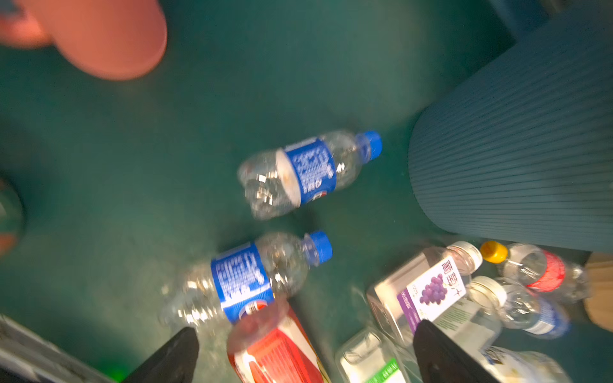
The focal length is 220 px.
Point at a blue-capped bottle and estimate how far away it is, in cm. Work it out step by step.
Pixel: (292, 174)
Edges: (303, 141), (323, 195)
Size in pixels = sqrt((323 - 303)**2 + (195 - 141)**2) = 58 px
Real size ~ 5.4 cm
Depth = focal length * real size / size in pixels = 220 * 5.4 / 58 = 20.5 cm
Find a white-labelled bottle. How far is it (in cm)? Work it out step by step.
Pixel: (526, 311)
Edges: (507, 327), (528, 289)
Size in pixels = sqrt((528 - 507)**2 + (327 - 289)**2) = 43 px
Real size ~ 5.6 cm
Depth = focal length * real size / size in pixels = 220 * 5.6 / 43 = 28.7 cm
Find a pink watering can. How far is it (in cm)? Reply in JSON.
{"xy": [109, 36], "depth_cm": 16.6}
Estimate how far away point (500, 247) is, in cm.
31.6
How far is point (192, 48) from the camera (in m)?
0.228
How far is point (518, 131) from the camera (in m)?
0.185
